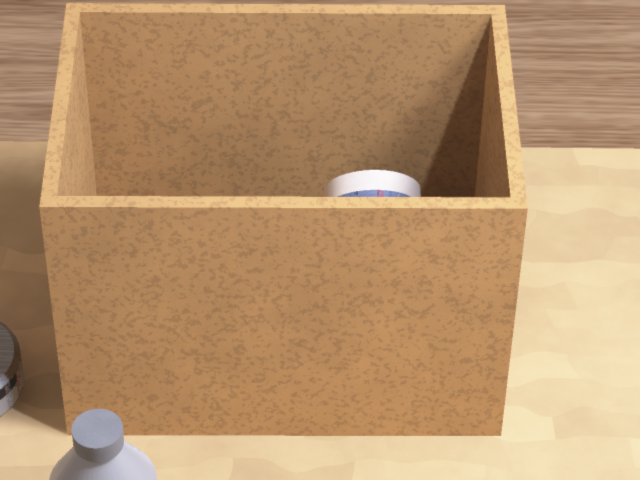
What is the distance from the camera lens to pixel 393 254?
126.4 centimetres

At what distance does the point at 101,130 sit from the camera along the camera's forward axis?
1.443m

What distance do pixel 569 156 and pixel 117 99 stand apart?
0.384 m

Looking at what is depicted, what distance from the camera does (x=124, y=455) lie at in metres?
1.190

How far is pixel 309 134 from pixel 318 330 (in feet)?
0.624

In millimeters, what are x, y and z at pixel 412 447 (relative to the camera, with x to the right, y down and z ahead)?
(64, 143, 1384)

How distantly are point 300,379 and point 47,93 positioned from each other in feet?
4.405

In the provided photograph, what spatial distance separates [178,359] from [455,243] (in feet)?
0.685

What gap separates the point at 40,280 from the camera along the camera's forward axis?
1.492 m

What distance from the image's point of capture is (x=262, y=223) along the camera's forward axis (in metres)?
1.244

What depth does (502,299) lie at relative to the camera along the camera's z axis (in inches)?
50.93

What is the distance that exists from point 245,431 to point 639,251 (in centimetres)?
34.5

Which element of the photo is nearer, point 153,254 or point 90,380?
point 153,254

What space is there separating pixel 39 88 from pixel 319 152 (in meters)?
1.226

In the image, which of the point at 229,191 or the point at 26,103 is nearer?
the point at 229,191

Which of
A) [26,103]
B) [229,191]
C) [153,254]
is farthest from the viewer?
[26,103]

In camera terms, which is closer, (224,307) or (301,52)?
(224,307)

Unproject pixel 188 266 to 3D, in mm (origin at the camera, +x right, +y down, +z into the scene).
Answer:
(-83, 17, 1270)

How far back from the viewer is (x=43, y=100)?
2605 millimetres

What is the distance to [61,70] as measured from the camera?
132.3 centimetres

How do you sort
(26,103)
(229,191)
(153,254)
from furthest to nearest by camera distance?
1. (26,103)
2. (229,191)
3. (153,254)

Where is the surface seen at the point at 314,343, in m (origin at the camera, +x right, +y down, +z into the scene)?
(-0.004, 0.068, 1.323)

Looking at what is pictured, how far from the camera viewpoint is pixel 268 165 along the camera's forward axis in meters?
1.469
